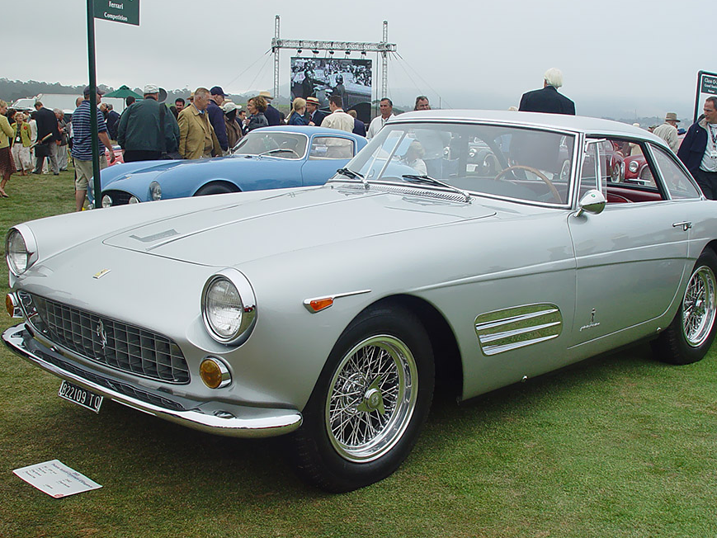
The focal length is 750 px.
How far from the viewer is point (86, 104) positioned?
995 cm

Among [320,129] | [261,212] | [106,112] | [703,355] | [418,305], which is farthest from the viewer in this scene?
[106,112]

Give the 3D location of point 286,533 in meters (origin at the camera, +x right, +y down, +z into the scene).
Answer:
(-0.24, 0.90, 2.58)

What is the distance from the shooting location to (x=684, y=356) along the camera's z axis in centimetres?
462

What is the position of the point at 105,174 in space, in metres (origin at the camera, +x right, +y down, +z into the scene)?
(-2.78, -1.04, 8.37)

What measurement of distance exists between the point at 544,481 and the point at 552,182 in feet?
5.07

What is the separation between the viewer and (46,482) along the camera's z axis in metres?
2.88

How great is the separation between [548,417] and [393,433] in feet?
3.41

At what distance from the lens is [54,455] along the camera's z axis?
3.13 meters

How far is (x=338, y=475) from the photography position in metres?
2.80

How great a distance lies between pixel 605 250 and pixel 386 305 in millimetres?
1445

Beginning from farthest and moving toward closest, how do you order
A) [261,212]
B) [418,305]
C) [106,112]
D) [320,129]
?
1. [106,112]
2. [320,129]
3. [261,212]
4. [418,305]

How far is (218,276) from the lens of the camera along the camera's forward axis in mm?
2541

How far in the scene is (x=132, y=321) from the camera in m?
2.65

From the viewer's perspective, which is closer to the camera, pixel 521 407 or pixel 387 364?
pixel 387 364

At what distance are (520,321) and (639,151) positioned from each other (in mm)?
1839

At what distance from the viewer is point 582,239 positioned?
3623mm

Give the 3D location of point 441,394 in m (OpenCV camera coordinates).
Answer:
(0.37, 0.55, 3.33)

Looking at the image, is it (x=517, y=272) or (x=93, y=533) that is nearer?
(x=93, y=533)

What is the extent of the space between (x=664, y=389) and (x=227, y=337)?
276 cm

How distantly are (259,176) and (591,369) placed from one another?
193 inches

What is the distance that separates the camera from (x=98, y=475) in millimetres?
2953

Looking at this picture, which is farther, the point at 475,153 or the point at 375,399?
the point at 475,153
